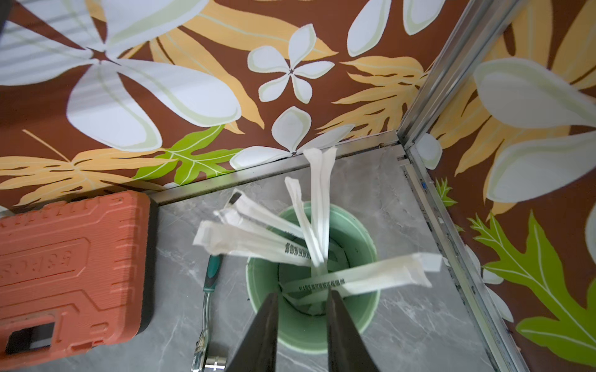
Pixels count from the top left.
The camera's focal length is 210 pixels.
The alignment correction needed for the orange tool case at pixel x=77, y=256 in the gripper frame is 12 in left and 5 in down.
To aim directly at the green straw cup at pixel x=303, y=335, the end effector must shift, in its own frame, down.
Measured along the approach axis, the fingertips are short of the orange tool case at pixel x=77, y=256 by 6 in.
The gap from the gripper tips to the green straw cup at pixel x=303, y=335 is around 4 in.
